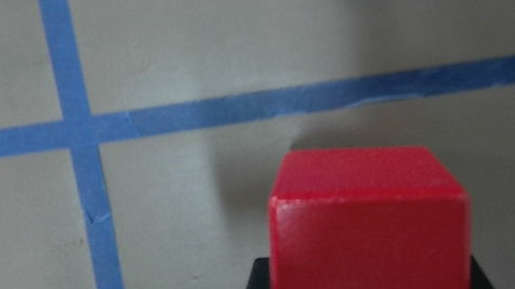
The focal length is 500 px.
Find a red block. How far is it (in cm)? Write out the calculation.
Pixel: (371, 249)
Edge pixels: (271, 253), (469, 253)
Apparent size = 469 - 271 = 198 px
Real size ≈ 4.9 cm
Distance = focal length · real size / apparent size = 500 · 4.9 / 198 = 12.4 cm
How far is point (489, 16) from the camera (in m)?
0.169
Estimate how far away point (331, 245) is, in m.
0.122
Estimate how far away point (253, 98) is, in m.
0.173
